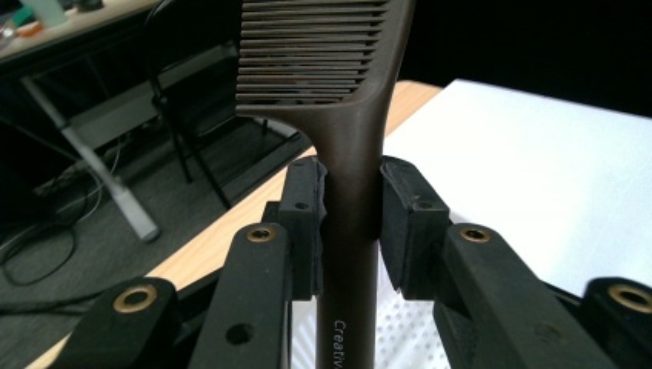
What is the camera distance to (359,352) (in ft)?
0.343

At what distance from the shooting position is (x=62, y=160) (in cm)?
148.6

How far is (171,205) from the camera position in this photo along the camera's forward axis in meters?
1.445

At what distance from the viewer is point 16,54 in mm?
680

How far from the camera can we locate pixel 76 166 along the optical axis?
5.416ft

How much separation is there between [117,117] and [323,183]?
1570mm

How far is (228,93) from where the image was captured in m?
1.133

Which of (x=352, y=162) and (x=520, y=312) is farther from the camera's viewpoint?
(x=352, y=162)

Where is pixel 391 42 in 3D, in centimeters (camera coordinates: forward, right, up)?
(9.2, 1.8, 4.0)

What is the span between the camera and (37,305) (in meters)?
1.179

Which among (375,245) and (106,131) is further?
(106,131)

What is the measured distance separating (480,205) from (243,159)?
1360 millimetres

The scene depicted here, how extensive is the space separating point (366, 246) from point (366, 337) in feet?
0.099

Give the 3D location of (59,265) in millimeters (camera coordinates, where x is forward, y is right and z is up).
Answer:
(1301, -1051, -317)

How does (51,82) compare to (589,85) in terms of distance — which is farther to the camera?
(51,82)

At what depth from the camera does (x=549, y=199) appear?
320 mm

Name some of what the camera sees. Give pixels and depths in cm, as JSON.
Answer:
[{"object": "comb", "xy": [346, 116], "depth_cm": 9.5}]

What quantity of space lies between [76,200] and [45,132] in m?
0.388
